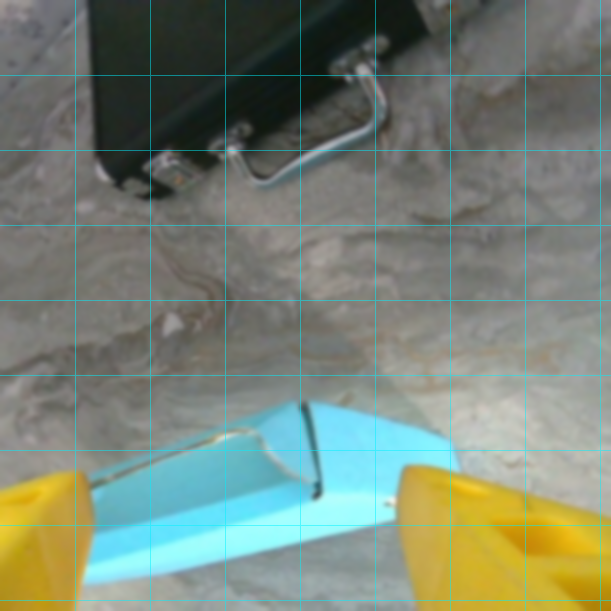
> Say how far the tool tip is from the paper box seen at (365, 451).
Roughly 8.2 cm.
